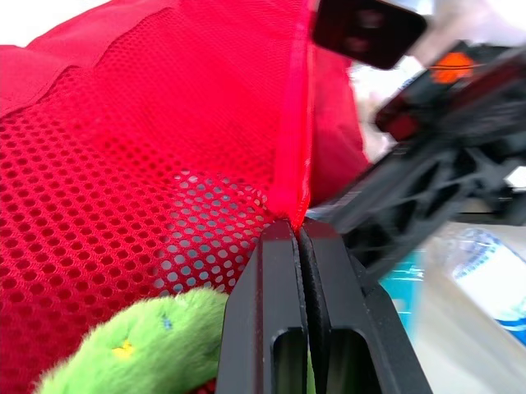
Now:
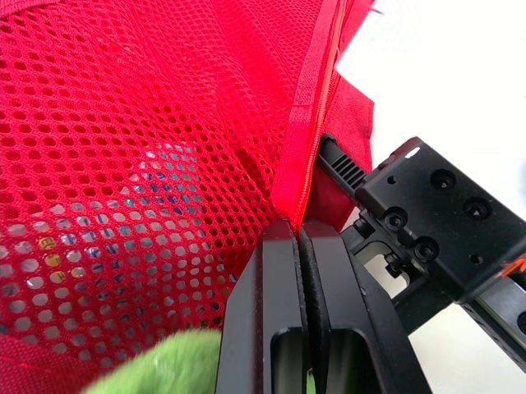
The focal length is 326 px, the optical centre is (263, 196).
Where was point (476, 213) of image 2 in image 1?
moved
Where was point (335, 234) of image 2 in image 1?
on the gripper
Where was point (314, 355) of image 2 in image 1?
on the gripper
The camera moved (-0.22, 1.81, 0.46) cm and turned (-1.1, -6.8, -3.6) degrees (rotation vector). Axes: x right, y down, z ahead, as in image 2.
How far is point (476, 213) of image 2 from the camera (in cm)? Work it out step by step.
In image 1: it moved, so can't triangulate
Estimated depth ~ 9.6 cm
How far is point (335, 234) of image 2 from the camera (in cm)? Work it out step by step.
In image 1: it moves with the camera, so can't triangulate
Estimated depth ~ 8.7 cm
